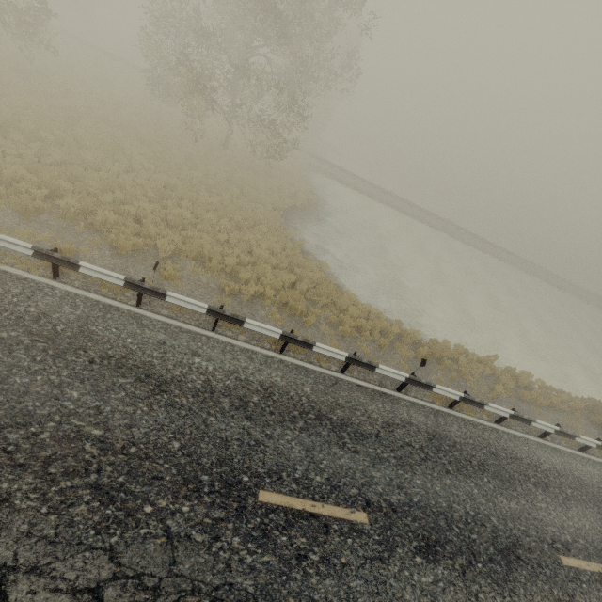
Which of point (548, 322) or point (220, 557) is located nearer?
point (220, 557)

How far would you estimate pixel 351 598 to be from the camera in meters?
4.79

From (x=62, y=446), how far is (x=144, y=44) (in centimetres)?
2264

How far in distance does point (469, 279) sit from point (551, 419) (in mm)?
16566

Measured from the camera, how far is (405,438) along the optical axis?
7914 millimetres

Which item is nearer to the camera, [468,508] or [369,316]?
[468,508]

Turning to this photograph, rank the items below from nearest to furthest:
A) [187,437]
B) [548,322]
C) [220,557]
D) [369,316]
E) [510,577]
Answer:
[220,557] < [187,437] < [510,577] < [369,316] < [548,322]

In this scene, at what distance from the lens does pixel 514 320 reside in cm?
2286

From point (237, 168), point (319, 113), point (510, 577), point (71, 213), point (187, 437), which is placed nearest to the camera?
point (187, 437)

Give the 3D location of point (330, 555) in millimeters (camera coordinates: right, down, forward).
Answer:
(504, 4329, 5121)

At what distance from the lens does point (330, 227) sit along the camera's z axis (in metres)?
20.8

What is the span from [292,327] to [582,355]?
2580 cm

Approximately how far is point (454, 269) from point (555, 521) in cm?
2259

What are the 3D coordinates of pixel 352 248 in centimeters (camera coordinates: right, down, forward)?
(331, -337, 1942)

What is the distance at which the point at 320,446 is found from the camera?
262 inches

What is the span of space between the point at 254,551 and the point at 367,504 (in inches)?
97.1

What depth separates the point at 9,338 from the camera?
5.72 metres

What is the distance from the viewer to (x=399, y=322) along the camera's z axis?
1302 cm

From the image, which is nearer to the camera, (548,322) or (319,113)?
(548,322)

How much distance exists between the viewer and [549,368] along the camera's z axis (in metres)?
18.3

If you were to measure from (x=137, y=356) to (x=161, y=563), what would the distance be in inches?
148
